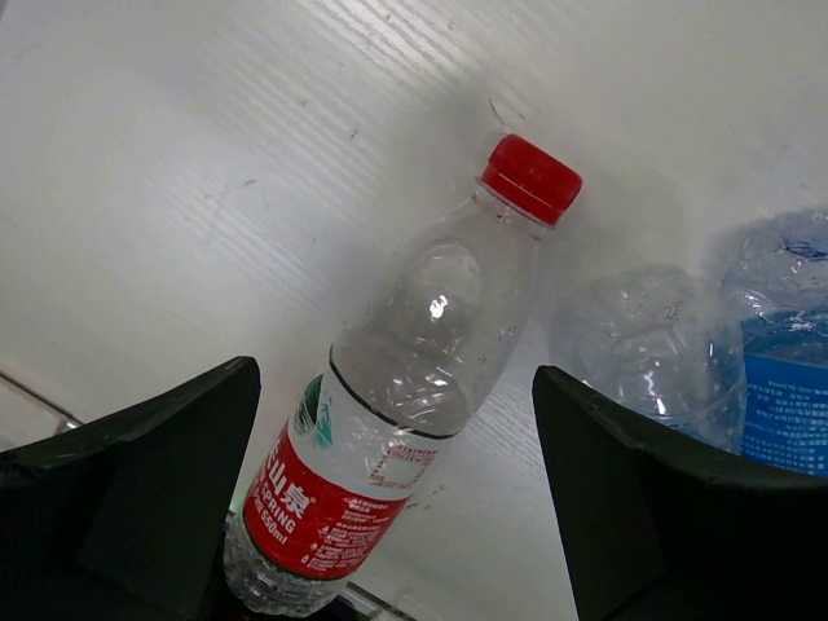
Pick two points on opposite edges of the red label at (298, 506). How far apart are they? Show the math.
Actual size ~ 5.8 cm
Edges: (253, 479), (370, 549)
Size in the image = sqrt((370 - 253)**2 + (549 - 479)**2) = 136 px
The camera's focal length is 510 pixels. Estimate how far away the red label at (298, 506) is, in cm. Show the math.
Distance = focal length * actual size / size in the image = 510 * 5.8 / 136 = 21.8 cm
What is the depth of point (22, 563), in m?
0.062
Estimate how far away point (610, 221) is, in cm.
20.6
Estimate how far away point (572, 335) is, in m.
0.226
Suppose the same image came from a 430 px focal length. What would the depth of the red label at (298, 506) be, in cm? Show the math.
Distance = focal length * actual size / size in the image = 430 * 5.8 / 136 = 18.3 cm
